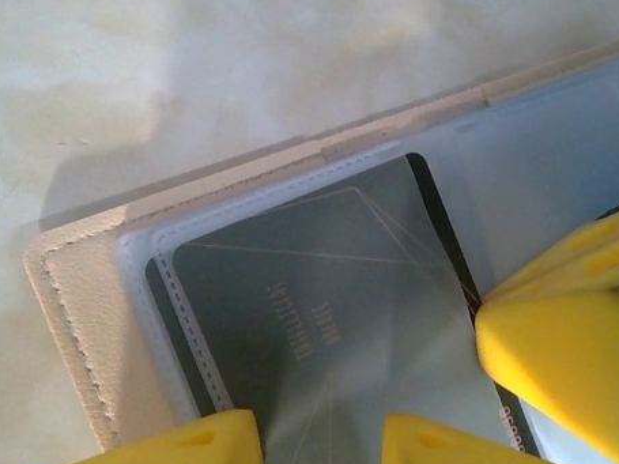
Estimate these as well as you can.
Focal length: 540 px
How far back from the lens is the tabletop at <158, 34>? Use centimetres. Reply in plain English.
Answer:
The distance between the lens and the tabletop at <158, 34> is 10.4cm.
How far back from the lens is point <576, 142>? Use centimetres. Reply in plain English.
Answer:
The distance between the lens and point <576, 142> is 13.3cm.
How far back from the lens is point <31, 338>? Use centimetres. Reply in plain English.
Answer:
The distance between the lens and point <31, 338> is 9.3cm.
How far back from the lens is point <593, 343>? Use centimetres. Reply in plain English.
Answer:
The distance between the lens and point <593, 343> is 8.2cm.
